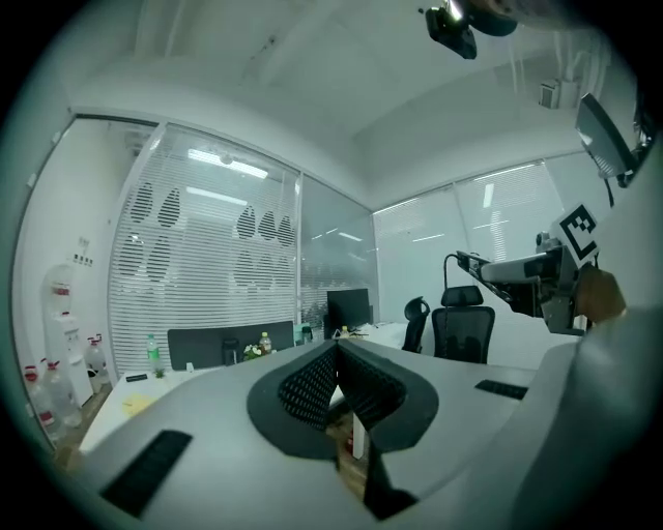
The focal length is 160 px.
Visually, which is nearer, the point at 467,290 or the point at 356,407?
the point at 356,407

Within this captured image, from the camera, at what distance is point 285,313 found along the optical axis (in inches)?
43.93

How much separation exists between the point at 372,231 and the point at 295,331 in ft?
5.41

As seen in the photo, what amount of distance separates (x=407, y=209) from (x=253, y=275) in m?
1.89

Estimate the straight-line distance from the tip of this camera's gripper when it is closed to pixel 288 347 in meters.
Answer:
1.10

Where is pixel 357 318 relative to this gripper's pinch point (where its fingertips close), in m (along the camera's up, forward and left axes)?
(-0.461, 1.313, -0.232)

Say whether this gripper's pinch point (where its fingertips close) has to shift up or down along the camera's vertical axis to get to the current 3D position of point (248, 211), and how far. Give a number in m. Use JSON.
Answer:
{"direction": "up", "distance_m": 0.440}

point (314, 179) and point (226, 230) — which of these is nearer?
point (226, 230)

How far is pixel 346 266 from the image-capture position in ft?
5.49

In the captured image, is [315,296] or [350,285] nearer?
[315,296]

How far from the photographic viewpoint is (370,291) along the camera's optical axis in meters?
1.91

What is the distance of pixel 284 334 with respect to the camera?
1.01 metres

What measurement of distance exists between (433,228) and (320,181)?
137.0cm

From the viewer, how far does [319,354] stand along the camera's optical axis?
0.09 metres

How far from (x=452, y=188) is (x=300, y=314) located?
2084mm

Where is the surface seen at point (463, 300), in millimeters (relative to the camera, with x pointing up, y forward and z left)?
(-299, 1036, -1067)

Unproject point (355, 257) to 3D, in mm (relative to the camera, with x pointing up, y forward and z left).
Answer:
(81, 1800, -271)

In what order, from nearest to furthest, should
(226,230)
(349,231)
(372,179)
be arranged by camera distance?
1. (226,230)
2. (349,231)
3. (372,179)

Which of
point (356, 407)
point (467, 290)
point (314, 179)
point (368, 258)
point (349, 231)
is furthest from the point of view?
point (368, 258)

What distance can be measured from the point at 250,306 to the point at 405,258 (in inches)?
67.73

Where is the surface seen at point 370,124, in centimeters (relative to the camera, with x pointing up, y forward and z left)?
(233.1, 205.0, -62.9)

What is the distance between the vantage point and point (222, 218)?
90.1 centimetres

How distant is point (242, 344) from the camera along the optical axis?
0.81m

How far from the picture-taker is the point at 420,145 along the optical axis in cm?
169.3

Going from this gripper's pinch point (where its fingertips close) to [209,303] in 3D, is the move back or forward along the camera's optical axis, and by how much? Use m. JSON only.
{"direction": "forward", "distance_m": 0.674}

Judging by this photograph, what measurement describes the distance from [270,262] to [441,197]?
1.95 metres

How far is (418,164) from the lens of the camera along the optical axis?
172.1 cm
